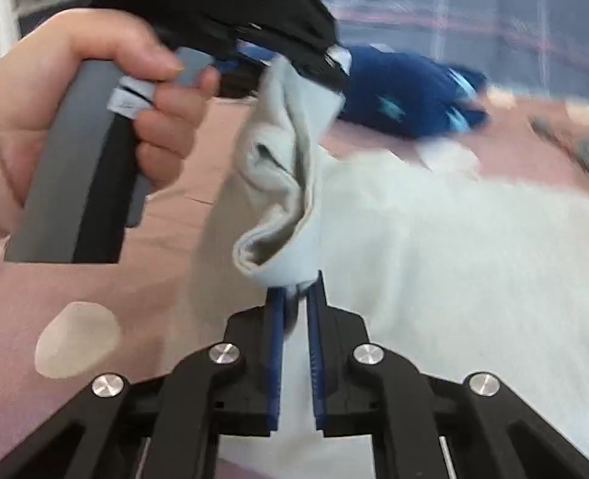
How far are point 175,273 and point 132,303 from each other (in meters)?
0.041

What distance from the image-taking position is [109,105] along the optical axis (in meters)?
0.114

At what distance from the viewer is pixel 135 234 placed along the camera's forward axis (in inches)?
12.13

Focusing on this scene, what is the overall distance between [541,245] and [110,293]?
0.341m

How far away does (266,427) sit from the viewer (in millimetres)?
71

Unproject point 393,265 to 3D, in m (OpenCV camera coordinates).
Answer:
(0.069, 0.019, 0.258)

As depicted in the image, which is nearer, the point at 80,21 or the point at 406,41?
the point at 80,21

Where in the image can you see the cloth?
(285, 164)

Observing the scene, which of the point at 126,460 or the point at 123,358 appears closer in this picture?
the point at 126,460

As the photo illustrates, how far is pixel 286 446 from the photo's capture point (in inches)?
6.49

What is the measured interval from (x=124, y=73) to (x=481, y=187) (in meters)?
0.317

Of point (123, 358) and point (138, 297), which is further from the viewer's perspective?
point (138, 297)

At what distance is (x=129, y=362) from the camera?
21.0cm

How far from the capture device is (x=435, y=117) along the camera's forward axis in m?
0.372

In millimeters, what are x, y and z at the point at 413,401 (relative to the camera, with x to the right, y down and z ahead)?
(23, 32, 67)

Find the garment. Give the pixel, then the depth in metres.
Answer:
(476,287), 0.242 metres

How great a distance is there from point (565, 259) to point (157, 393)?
0.990 ft

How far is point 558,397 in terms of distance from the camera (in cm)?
16.8

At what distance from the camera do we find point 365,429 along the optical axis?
0.234 feet
